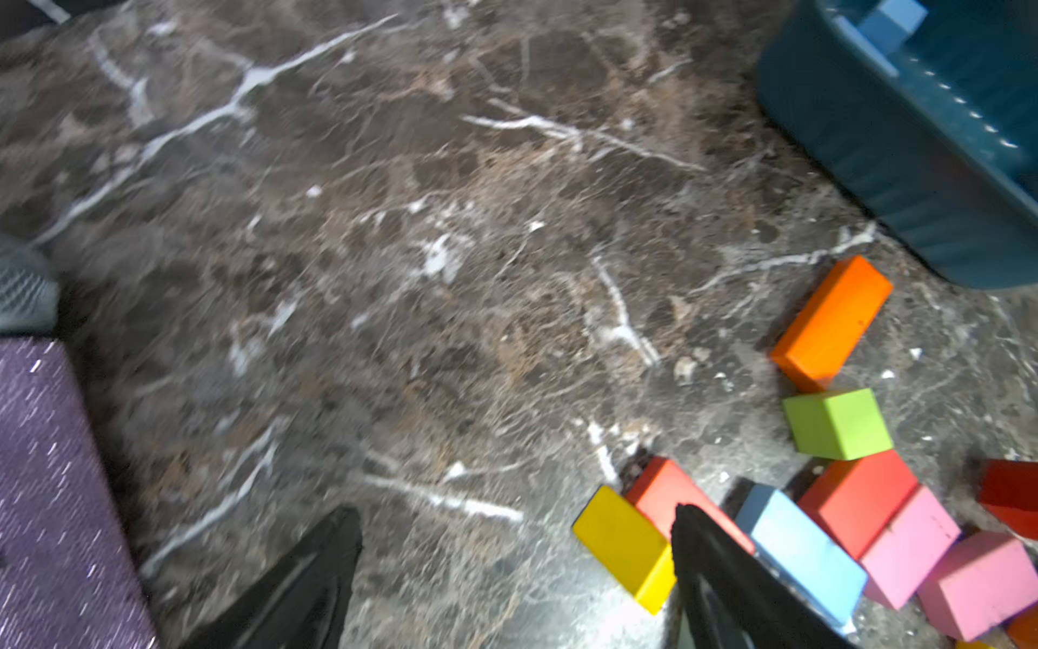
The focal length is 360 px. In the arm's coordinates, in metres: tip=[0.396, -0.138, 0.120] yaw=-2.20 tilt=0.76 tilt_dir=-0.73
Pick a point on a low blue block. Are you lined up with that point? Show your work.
Low blue block: pixel (798, 548)
Where the gripper would land if lowered vertically: (491, 473)
Gap right in the picture ≈ 0.158 m
Gap up in the picture ≈ -0.033 m
Picture right, in the arm's axes = (cos(yaw), sin(yaw)) = (cos(-2.20), sin(-2.20)) = (-0.589, -0.808)
Picture up, in the arm's axes = (-sin(yaw), cos(yaw)) = (0.808, -0.589)
Move = gap right × picture right + gap up × picture up = 0.158 × (-0.589, -0.808) + (-0.033) × (0.808, -0.589) = (-0.120, -0.108) m
Goal = tip + move = (0.396, -0.138) + (-0.120, -0.108) = (0.276, -0.246) m
Distance to move = √((-0.120)² + (-0.108)²) = 0.161 m
Lined up (within 0.02 m)? 0.161 ≥ 0.02, so no
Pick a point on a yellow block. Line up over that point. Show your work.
Yellow block: pixel (614, 530)
Where the gripper would land if lowered vertically: (491, 473)
Gap right in the picture ≈ 0.061 m
Gap up in the picture ≈ -0.024 m
Picture right, in the arm's axes = (cos(yaw), sin(yaw)) = (cos(-2.20), sin(-2.20)) = (-0.589, -0.808)
Picture up, in the arm's axes = (-sin(yaw), cos(yaw)) = (0.808, -0.589)
Move = gap right × picture right + gap up × picture up = 0.061 × (-0.589, -0.808) + (-0.024) × (0.808, -0.589) = (-0.055, -0.035) m
Goal = tip + move = (0.396, -0.138) + (-0.055, -0.035) = (0.341, -0.173) m
Distance to move = √((-0.055)² + (-0.035)²) = 0.065 m
Already lined up (within 0.02 m)? 0.065 ≥ 0.02, so no
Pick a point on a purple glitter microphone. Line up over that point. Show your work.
Purple glitter microphone: pixel (77, 582)
Where the gripper would land if lowered vertically: (491, 473)
Gap right in the picture ≈ -0.160 m
Gap up in the picture ≈ -0.032 m
Picture right, in the arm's axes = (cos(yaw), sin(yaw)) = (cos(-2.20), sin(-2.20)) = (-0.589, -0.808)
Picture up, in the arm's axes = (-sin(yaw), cos(yaw)) = (0.808, -0.589)
Move = gap right × picture right + gap up × picture up = -0.160 × (-0.589, -0.808) + (-0.032) × (0.808, -0.589) = (0.068, 0.148) m
Goal = tip + move = (0.396, -0.138) + (0.068, 0.148) = (0.464, 0.010) m
Distance to move = √(0.068² + 0.148²) = 0.163 m
Already lined up (within 0.02 m)? 0.163 ≥ 0.02, so no
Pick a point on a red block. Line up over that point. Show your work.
Red block: pixel (863, 490)
Where the gripper would land if lowered vertically: (491, 473)
Gap right in the picture ≈ 0.202 m
Gap up in the picture ≈ -0.009 m
Picture right, in the arm's axes = (cos(yaw), sin(yaw)) = (cos(-2.20), sin(-2.20)) = (-0.589, -0.808)
Picture up, in the arm's axes = (-sin(yaw), cos(yaw)) = (0.808, -0.589)
Move = gap right × picture right + gap up × picture up = 0.202 × (-0.589, -0.808) + (-0.009) × (0.808, -0.589) = (-0.126, -0.158) m
Goal = tip + move = (0.396, -0.138) + (-0.126, -0.158) = (0.270, -0.296) m
Distance to move = √((-0.126)² + (-0.158)²) = 0.202 m
Already lined up (within 0.02 m)? 0.202 ≥ 0.02, so no
